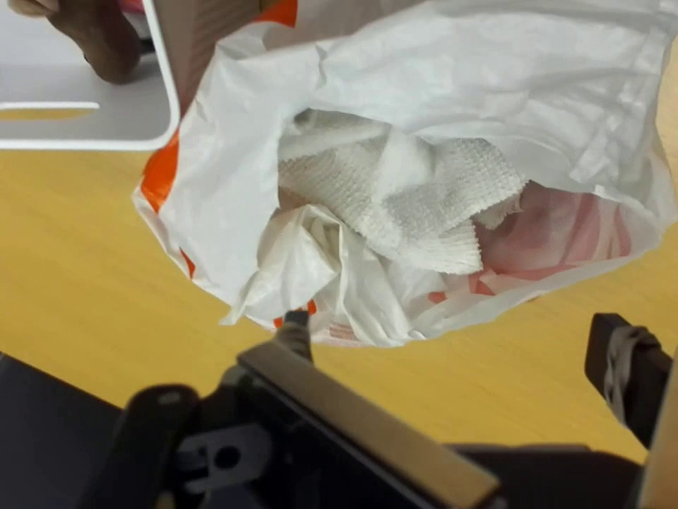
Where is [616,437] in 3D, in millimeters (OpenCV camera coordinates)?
(293, 193, 540)

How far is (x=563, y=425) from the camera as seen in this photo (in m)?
0.551

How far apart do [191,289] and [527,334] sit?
0.361 meters

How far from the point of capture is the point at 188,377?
682 millimetres

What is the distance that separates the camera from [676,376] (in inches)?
4.29

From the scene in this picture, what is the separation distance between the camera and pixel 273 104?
25.9 cm

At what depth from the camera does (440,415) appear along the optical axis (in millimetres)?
597

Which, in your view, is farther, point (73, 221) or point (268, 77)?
point (73, 221)

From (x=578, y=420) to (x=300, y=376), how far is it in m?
0.530

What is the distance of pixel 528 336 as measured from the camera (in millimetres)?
494

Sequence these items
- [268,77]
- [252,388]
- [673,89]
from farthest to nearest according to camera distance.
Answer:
[673,89], [268,77], [252,388]

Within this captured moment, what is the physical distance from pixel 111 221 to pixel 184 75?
31.0cm

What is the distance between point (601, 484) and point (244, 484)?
7.2cm

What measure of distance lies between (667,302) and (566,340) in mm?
91

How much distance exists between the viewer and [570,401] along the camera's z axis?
528mm

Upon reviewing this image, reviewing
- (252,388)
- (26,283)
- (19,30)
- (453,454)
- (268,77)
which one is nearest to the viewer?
(453,454)

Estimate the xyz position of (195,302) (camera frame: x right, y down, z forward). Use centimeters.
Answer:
(-16.4, 5.5, 59.9)

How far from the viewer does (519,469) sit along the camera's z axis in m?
0.088

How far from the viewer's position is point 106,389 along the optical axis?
2.465 ft

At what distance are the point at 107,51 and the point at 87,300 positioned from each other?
0.356 meters

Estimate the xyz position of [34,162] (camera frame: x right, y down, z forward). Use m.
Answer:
(-0.312, -0.094, 0.540)

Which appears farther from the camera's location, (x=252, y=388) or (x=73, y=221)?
(x=73, y=221)

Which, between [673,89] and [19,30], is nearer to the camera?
[673,89]
